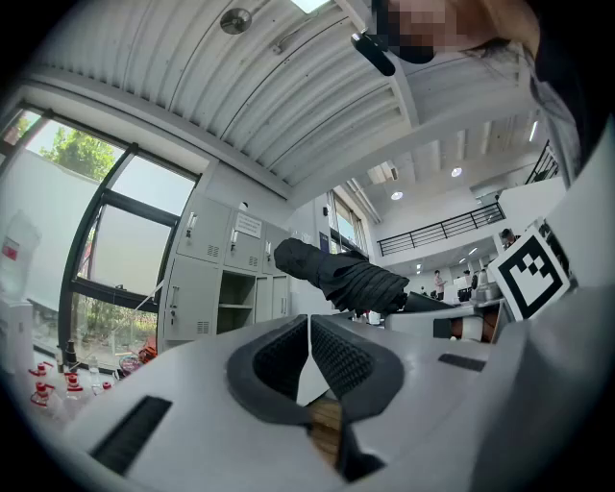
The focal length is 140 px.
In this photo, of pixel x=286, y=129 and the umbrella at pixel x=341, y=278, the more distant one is pixel x=286, y=129.
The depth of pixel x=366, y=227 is 588 cm.
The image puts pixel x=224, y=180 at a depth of 143 cm.
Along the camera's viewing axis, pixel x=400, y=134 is 116 cm out.
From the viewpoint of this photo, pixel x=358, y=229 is 557 cm away.
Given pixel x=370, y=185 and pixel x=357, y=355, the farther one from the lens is pixel x=370, y=185.
